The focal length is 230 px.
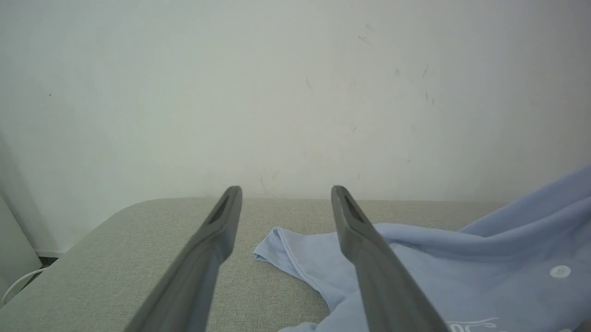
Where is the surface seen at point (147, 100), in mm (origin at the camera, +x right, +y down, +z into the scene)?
(-361, -148, 552)

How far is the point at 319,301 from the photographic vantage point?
0.795 ft

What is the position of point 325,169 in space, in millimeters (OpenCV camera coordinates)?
(84, 23, 613)

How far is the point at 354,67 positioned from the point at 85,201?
85.7 cm

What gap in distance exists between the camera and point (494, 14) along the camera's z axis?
464 mm

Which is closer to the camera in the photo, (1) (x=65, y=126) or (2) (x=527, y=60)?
(2) (x=527, y=60)

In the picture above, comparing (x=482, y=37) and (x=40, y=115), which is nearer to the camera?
(x=482, y=37)

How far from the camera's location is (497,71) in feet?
1.663

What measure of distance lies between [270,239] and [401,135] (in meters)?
0.430

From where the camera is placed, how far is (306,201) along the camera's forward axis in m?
0.469

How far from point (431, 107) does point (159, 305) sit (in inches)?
24.96

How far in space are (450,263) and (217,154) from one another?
536 mm

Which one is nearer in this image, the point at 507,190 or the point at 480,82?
the point at 480,82

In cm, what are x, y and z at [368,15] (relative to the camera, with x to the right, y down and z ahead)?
(15.8, -31.0, 47.6)

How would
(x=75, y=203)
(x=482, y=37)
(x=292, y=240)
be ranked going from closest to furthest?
(x=292, y=240) → (x=482, y=37) → (x=75, y=203)

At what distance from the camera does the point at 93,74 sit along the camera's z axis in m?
0.530

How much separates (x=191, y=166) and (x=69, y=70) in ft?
1.214

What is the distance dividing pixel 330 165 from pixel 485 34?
1.505 feet

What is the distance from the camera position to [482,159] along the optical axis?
1.947 ft

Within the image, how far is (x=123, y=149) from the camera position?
1.974 feet

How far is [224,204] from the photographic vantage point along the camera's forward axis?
0.302ft

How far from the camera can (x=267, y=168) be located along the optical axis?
61.6 centimetres

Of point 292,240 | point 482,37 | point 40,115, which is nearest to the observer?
point 292,240
